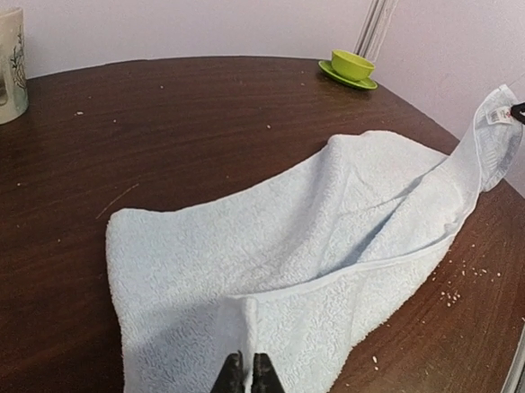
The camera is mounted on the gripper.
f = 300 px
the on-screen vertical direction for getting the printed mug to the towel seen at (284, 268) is down
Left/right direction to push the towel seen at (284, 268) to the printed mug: left.
